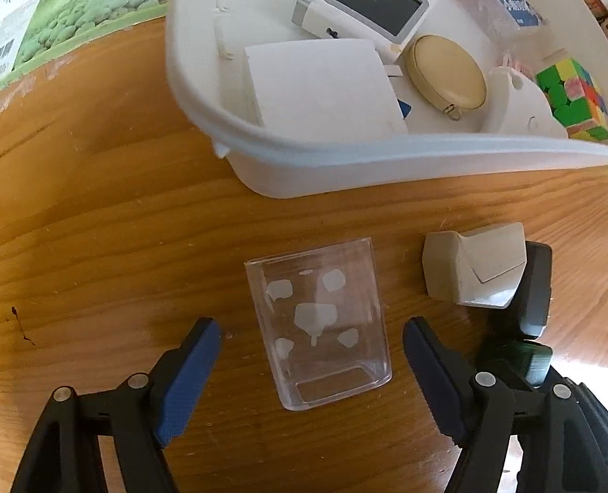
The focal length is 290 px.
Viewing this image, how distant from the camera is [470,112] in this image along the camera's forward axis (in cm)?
13.1

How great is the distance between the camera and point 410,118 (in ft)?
0.42

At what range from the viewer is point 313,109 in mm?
91

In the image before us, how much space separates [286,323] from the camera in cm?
12.0

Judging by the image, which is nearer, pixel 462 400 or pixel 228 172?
pixel 462 400

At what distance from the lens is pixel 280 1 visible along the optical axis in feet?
0.39

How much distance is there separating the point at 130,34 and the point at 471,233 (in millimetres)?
204

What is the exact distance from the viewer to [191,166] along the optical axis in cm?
11.5

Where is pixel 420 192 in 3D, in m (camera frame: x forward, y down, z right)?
(0.134, -0.027, 0.057)

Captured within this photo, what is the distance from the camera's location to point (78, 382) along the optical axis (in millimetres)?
102

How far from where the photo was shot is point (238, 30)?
11.4cm

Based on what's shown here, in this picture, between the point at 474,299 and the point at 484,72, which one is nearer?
the point at 474,299

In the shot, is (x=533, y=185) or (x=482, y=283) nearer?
(x=482, y=283)

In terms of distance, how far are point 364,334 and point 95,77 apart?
18.8cm

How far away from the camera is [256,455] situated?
11.8cm

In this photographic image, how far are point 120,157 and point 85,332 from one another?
0.08 meters

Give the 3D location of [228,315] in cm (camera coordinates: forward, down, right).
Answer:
(11.7, 2.9, -3.2)

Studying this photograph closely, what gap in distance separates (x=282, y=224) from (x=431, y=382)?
0.277 ft

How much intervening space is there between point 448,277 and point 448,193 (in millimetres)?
49

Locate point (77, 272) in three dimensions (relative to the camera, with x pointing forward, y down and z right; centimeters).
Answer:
(10.4, 1.2, -10.4)

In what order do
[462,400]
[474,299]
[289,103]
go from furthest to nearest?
1. [474,299]
2. [289,103]
3. [462,400]

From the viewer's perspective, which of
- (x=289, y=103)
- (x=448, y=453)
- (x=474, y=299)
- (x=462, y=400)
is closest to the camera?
(x=462, y=400)

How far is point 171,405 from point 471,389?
85 millimetres
